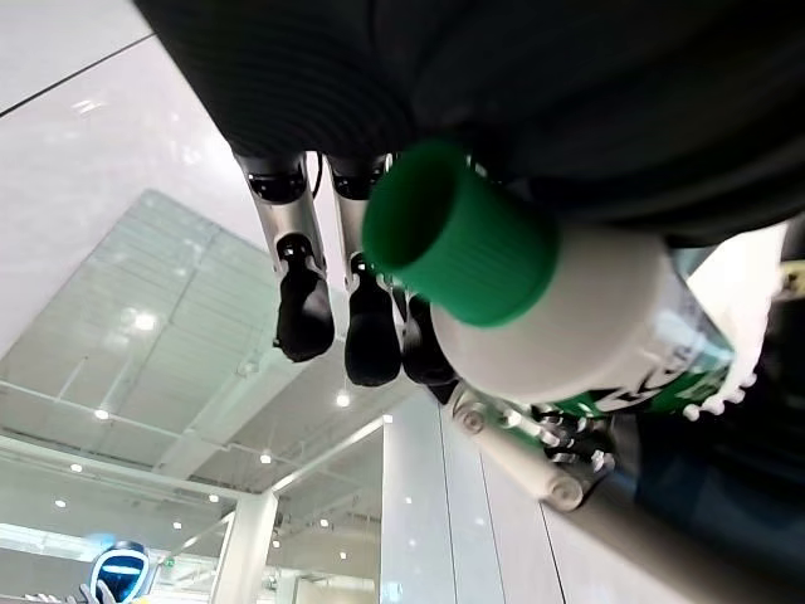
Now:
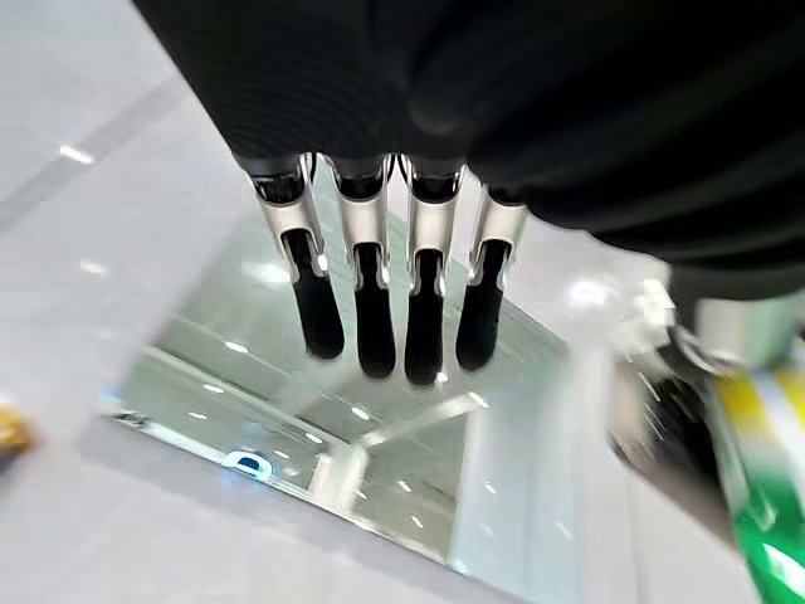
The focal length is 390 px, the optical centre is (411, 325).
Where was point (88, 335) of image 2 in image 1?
out of view
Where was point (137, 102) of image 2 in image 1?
out of view
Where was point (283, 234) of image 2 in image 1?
on the gripper
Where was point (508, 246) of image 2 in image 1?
moved
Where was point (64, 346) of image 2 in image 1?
out of view
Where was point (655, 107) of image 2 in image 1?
on the gripper
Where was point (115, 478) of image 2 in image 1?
out of view
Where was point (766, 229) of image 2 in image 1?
moved
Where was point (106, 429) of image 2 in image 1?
out of view
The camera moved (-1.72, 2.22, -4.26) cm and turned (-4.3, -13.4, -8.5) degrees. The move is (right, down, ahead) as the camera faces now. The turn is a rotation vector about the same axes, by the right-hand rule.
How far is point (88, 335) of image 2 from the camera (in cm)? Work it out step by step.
Match in image 1: out of view, so can't triangulate
Depth by eye ~ 45.1 cm
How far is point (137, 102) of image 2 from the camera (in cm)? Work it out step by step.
Match in image 1: out of view, so can't triangulate
Depth by eye ~ 59.9 cm
